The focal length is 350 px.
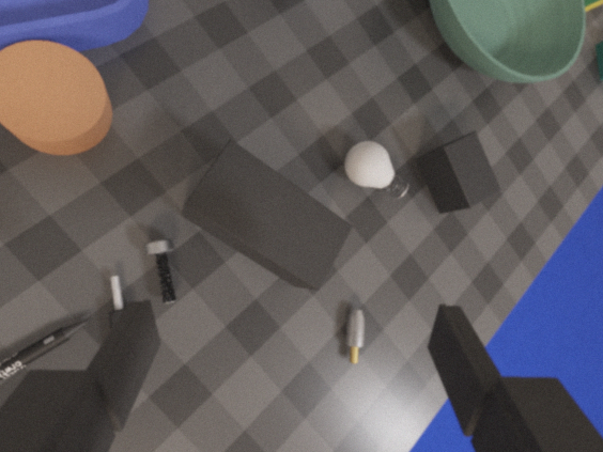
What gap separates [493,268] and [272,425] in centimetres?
20.5

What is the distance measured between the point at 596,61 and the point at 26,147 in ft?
1.621

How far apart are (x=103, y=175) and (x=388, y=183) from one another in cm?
17.0

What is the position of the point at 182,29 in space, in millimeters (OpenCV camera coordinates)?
(-72, -119, 210)

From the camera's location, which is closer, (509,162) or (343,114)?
(343,114)

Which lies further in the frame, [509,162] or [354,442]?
[509,162]

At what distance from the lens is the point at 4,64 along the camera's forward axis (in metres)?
0.157

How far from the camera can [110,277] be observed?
176mm

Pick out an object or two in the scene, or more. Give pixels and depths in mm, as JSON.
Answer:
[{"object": "pen", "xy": [14, 362], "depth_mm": 157}, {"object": "bowl", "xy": [510, 21], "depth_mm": 312}, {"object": "plug", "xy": [355, 333], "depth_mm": 217}, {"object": "bulb", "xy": [373, 169], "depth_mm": 216}, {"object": "block", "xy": [266, 218], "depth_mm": 174}, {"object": "cylinder", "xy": [47, 96], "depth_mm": 162}]

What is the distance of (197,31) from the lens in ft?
0.700

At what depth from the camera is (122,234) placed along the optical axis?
18.6cm

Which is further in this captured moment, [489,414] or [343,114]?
[343,114]

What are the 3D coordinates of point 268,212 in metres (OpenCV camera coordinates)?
(-0.017, -0.007, 0.175)

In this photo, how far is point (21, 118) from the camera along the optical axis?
157mm

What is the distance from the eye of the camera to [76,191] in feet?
0.591

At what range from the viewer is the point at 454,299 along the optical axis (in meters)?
0.262

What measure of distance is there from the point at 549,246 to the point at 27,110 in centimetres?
37.9

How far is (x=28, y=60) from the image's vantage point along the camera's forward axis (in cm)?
16.1
